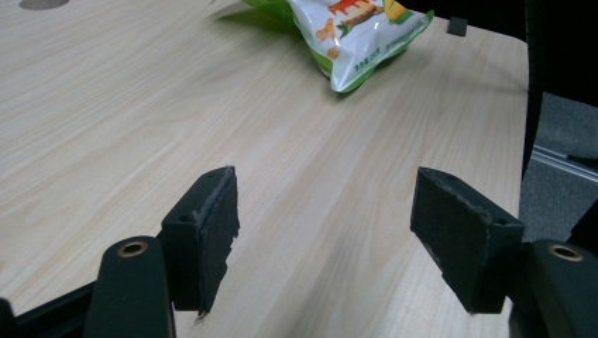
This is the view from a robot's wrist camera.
I'm trying to tell which is farther from the camera, the spot at column 186, row 309 or the spot at column 353, row 169.
Answer: The spot at column 353, row 169 is further away.
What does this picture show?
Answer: It shows my open gripper over a wood-grain table, with a shiny printed packet lying near the far edge.
How far does the camera sit from the spot at column 477, row 289? I need it in m.
Answer: Roughly 0.073 metres.
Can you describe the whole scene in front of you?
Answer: I'm looking at a pale table with a wood-grain surface, and the two dark fingers of my gripper are open in the foreground with nothing between them. A shiny printed packet, partly cut off by the top of the view, lies on the table. Past the table's right edge I can see a grey floor and some dark shapes.
The snack bag at column 353, row 27 is less than 0.38 metres from camera, true? True or false?
Answer: true
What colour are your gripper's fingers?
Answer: Black or very dark grey.
